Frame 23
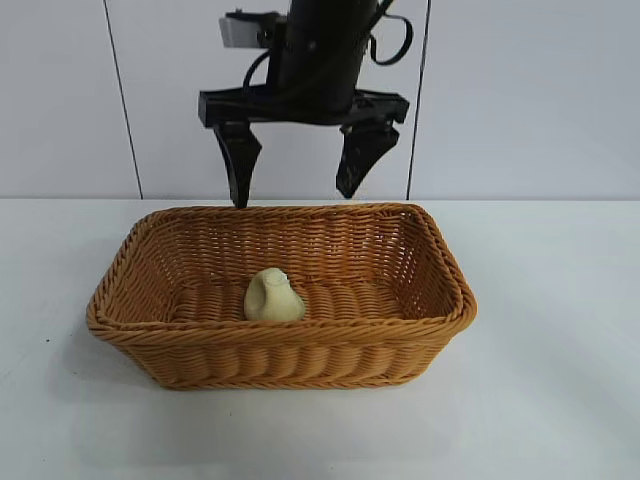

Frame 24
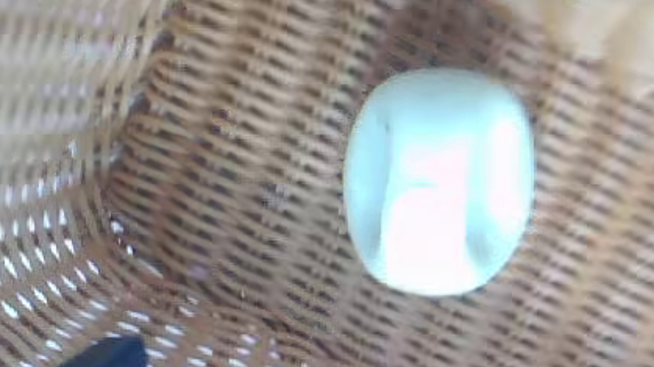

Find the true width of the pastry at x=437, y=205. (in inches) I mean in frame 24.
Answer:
2.2
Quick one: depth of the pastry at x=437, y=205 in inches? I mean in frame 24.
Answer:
8.1
